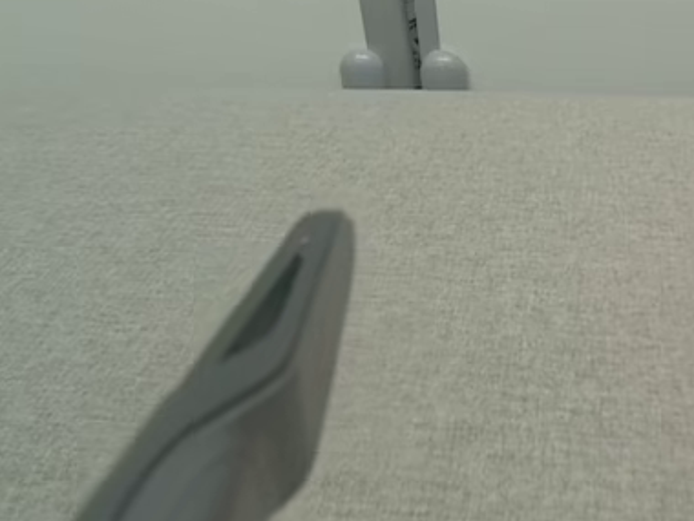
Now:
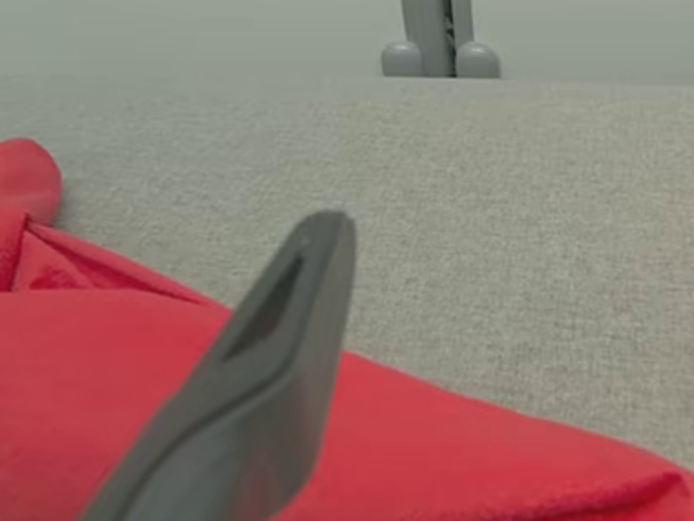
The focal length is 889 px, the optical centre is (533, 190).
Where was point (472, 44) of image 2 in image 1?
[438, 53]
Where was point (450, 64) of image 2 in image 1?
[414, 75]
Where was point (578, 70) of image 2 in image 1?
[551, 82]
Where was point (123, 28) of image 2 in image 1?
[62, 39]
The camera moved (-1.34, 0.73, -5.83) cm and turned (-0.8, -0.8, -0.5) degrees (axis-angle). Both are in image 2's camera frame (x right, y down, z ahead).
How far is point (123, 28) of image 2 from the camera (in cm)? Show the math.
Match in image 1: (62, 39)
Lens distortion: small
Without the rotation = (62, 39) rotated by (0.8, 0.8, 0.5) degrees = (78, 23)
Parallax in x = 78 - 123 = -45 px
Pixels from centre = 78 - 533 = -455 px
Depth = (focal length · move right - pixels from centre · move ahead) / parallax = (889 · (-1.34) - (-455) · (-5.83)) / (-45) = (-1191.26 - 2652.65) / (-45) = -3843.91 / (-45) = 85.4 cm
